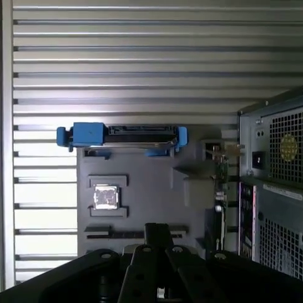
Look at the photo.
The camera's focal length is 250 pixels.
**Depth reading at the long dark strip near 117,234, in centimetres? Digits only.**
36.1

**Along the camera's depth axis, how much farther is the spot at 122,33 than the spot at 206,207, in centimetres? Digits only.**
13.6

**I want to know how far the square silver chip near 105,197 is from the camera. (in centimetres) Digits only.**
35.3

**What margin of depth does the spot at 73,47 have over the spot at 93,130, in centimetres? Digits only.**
15.3

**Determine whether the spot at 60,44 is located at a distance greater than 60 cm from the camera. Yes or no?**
no

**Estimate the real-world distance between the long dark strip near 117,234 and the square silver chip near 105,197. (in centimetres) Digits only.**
5.8

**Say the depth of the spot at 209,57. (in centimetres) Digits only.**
38.2

